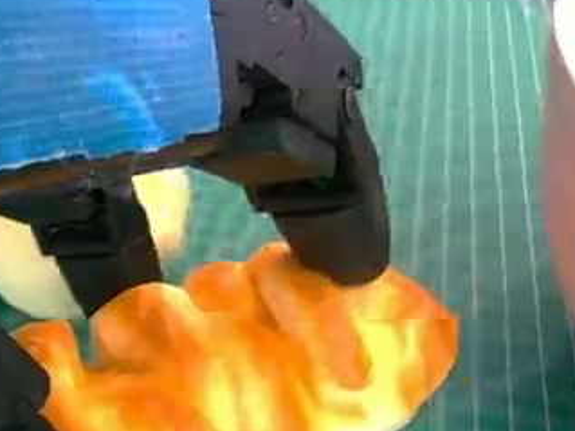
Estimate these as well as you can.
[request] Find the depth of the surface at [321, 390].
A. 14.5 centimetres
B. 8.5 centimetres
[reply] A.
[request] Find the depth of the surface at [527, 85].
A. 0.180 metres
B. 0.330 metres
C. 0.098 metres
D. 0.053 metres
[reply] B.
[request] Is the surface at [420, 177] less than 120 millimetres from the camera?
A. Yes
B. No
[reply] B.
